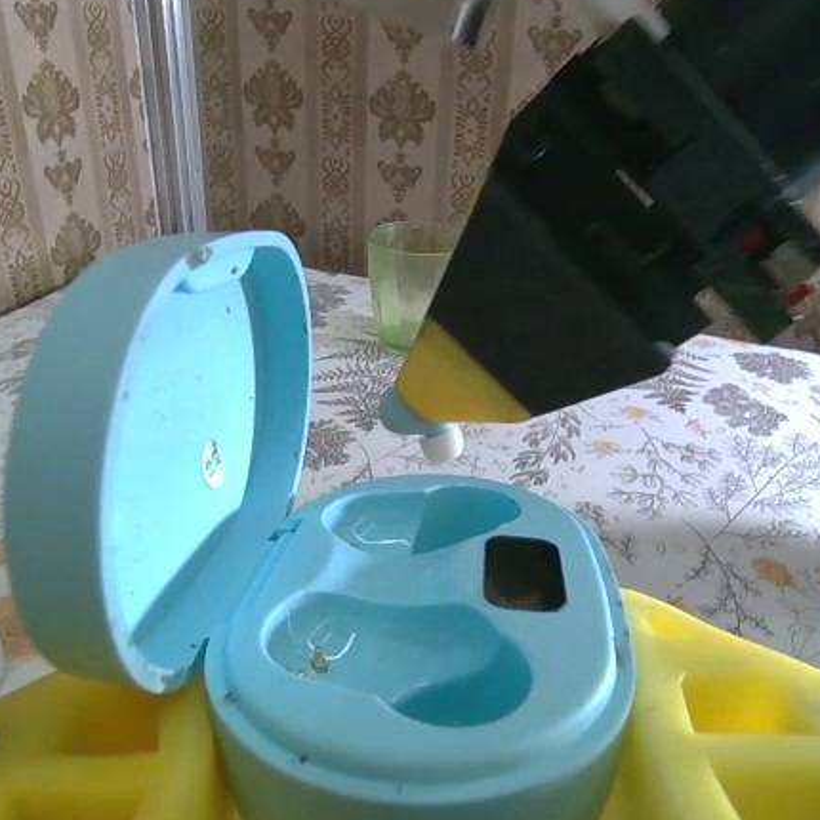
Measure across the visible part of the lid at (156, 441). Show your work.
Physical span: about 3.7 cm
Endpoints: (130, 681), (179, 237)
Apparent span = sqrt((179 - 130)^2 + (681 - 237)^2) = 447 px
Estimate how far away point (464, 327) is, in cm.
16.8
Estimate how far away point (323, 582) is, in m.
0.076
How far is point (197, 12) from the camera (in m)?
0.754
